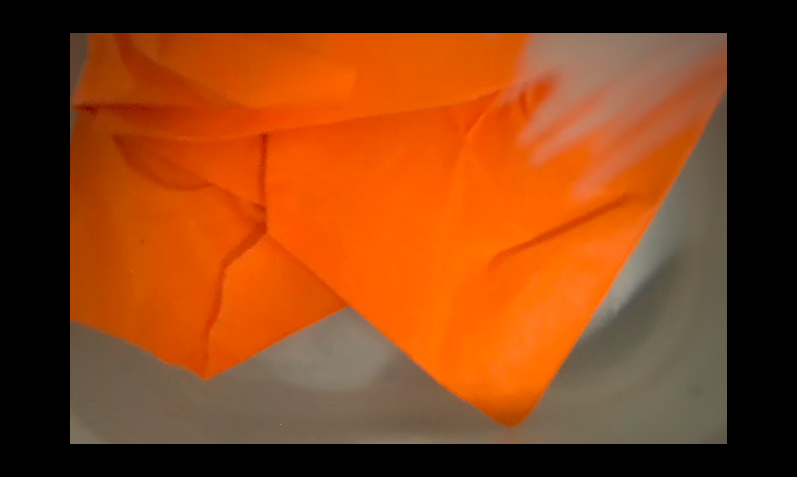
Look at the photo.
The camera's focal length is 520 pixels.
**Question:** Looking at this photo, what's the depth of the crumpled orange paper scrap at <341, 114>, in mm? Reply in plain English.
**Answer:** The crumpled orange paper scrap at <341, 114> sits 79 mm from the camera.

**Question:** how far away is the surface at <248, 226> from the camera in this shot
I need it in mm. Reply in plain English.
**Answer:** The surface at <248, 226> is at a depth of 84 mm.

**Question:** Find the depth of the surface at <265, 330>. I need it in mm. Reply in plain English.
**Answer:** Seen from the camera, the surface at <265, 330> lies at a depth of 84 mm.

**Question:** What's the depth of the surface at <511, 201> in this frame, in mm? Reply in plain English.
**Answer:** The scene depth at the surface at <511, 201> is 83 mm.

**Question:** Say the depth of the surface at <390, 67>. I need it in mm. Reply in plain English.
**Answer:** The surface at <390, 67> lies at roughly 81 mm from the camera.

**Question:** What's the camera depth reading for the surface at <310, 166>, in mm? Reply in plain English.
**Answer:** The camera's distance to the surface at <310, 166> comes out to 83 mm.

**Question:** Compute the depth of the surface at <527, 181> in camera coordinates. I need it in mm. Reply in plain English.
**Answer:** The surface at <527, 181> lies at roughly 83 mm from the camera.

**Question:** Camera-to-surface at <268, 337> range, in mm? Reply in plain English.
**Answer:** Measured from the camera, the surface at <268, 337> is 84 mm away.

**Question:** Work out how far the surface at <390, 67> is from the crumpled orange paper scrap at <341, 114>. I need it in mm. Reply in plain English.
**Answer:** From the surface at <390, 67> to the crumpled orange paper scrap at <341, 114> it is 11 mm.

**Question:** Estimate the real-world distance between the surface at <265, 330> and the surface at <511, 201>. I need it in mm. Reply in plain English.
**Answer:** The estimated distance from the surface at <511, 201> to the surface at <265, 330> is 44 mm.

